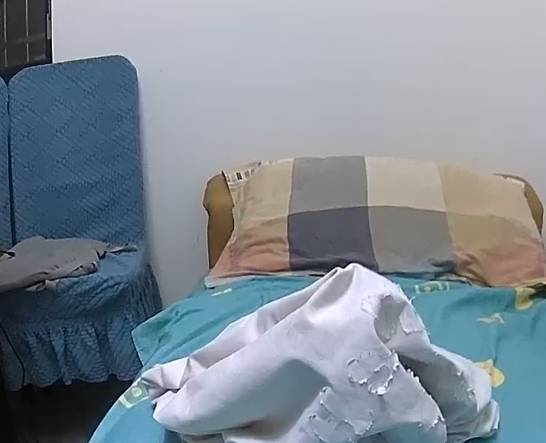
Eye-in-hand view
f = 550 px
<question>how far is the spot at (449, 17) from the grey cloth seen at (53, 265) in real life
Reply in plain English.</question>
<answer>The distance separating the grey cloth seen at (53, 265) and the spot at (449, 17) is roughly 119.0 cm.</answer>
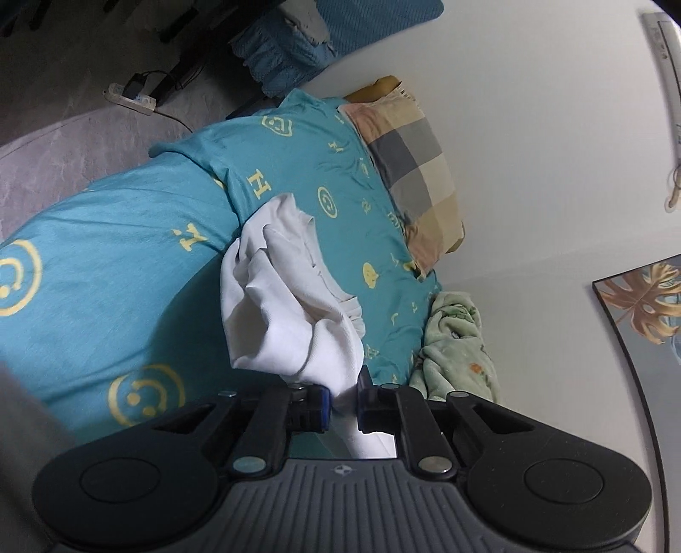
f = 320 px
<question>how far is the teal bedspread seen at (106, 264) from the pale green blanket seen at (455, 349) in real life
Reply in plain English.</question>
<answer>The distance separating the pale green blanket seen at (455, 349) and the teal bedspread seen at (106, 264) is roughly 87.2 cm.</answer>
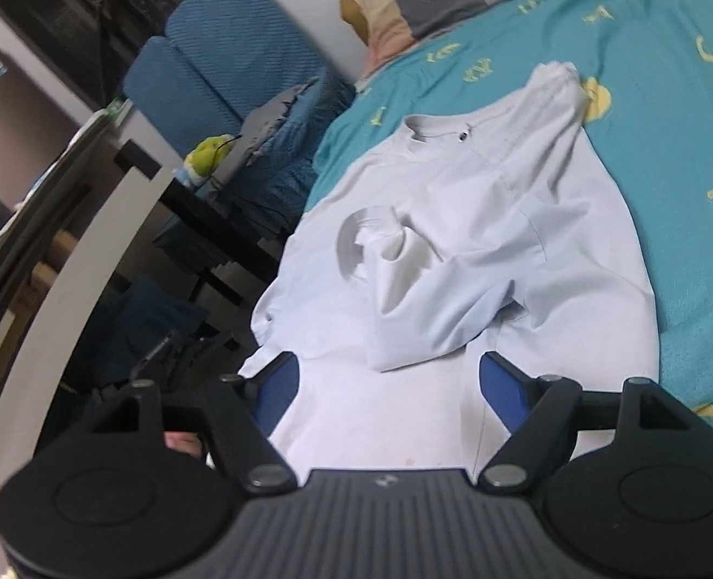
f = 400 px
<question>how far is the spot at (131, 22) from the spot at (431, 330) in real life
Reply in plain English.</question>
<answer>The distance separating the spot at (431, 330) and the spot at (131, 22) is roughly 183.3 cm.</answer>
